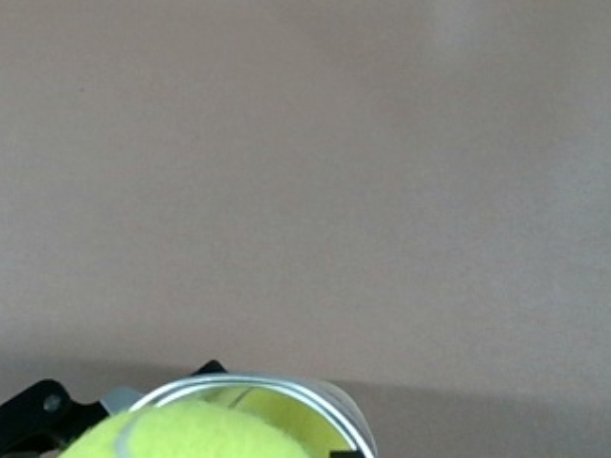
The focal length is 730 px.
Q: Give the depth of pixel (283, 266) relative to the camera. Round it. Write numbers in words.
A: thirty-eight centimetres
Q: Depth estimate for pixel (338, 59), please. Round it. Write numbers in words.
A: thirty-nine centimetres
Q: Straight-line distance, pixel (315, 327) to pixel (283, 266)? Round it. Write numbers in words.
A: three centimetres
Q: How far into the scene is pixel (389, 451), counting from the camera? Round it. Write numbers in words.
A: thirty-seven centimetres
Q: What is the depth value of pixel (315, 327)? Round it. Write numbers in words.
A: thirty-eight centimetres
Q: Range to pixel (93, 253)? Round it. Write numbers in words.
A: thirty-eight centimetres
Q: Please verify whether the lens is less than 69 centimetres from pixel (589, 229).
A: yep
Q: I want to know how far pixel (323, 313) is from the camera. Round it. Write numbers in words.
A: thirty-eight centimetres
